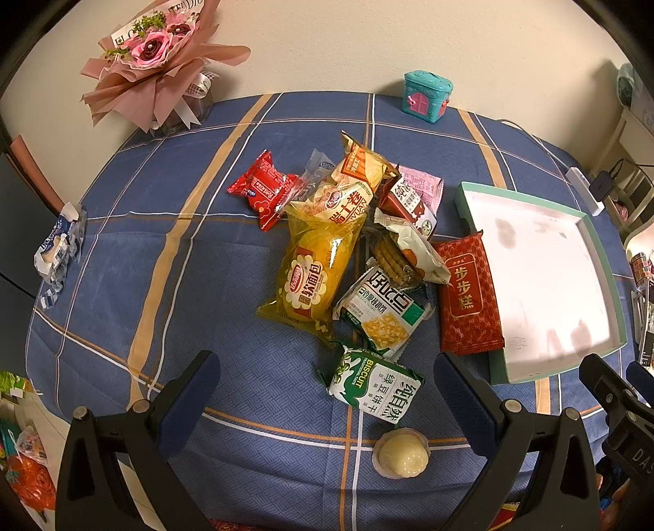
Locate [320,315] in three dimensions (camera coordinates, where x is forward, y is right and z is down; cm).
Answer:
(16.4, -0.3, 2.3)

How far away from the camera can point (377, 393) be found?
142mm

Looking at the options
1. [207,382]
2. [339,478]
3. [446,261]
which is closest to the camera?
[207,382]

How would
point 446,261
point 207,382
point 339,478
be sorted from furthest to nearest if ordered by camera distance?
point 446,261 → point 339,478 → point 207,382

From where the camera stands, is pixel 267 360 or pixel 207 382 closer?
pixel 207 382

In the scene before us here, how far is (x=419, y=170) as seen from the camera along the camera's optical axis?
0.239 metres

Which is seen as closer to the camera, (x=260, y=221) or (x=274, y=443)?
(x=274, y=443)

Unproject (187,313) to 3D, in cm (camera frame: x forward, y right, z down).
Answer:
(19.2, -11.8, 2.9)

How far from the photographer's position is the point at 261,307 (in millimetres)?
185

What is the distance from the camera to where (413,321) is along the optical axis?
161 mm

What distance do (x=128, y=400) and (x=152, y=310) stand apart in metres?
0.092

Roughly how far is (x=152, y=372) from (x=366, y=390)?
0.178 metres

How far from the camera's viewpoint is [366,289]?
0.171 meters

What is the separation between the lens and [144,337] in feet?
0.604

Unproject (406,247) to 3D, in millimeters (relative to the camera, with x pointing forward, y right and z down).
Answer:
(156, 53, -21)

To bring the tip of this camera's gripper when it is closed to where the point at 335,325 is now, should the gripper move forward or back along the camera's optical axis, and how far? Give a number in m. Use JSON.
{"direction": "forward", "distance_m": 0.048}

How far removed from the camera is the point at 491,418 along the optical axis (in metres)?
0.053

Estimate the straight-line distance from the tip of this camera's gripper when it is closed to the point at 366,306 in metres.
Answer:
0.049

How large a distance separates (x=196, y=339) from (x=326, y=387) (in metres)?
0.110

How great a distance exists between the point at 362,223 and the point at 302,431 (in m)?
0.151

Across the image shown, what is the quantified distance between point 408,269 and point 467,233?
86mm

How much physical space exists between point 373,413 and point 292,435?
58mm

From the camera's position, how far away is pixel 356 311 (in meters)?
0.167

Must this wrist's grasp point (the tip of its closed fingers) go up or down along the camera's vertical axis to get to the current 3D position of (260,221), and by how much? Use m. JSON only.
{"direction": "up", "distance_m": 0.088}

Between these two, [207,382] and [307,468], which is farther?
[307,468]

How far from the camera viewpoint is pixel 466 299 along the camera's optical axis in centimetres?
16.3

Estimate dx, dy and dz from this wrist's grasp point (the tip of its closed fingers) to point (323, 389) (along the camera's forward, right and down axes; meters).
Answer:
(0.031, -0.001, 0.040)
